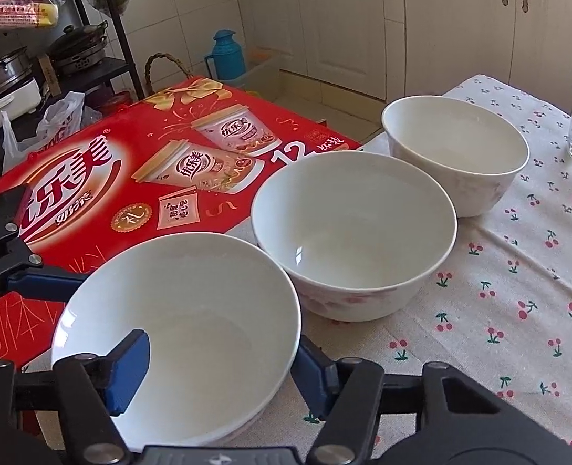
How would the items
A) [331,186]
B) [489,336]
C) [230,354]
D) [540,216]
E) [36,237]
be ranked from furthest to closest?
[36,237], [540,216], [331,186], [489,336], [230,354]

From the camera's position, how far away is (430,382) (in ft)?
0.275

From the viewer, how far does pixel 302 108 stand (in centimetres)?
159.8

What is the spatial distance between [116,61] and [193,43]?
19.46 inches

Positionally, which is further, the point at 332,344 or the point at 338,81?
the point at 338,81

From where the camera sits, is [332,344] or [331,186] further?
[331,186]

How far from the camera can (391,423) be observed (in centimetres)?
16.8

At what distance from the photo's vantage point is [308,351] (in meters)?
0.128

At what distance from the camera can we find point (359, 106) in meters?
1.477

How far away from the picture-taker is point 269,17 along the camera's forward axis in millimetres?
1526

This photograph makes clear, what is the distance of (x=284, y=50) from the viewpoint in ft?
5.219

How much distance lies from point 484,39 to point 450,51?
5.21 inches

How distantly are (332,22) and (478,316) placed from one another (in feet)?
4.563

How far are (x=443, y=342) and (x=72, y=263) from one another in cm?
29.1

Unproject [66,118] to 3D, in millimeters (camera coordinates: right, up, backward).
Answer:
(-508, 280, -795)

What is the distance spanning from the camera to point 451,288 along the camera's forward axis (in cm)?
22.3

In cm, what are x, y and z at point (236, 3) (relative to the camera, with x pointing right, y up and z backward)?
(-18.9, 105.6, -157.6)

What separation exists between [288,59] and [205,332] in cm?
165.3

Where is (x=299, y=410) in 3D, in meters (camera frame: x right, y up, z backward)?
(0.009, -0.085, -0.176)

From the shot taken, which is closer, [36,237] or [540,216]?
[540,216]

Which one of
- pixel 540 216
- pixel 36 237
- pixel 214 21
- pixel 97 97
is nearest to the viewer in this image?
pixel 540 216

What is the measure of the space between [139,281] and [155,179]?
0.225 metres

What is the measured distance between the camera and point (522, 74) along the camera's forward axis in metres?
0.916
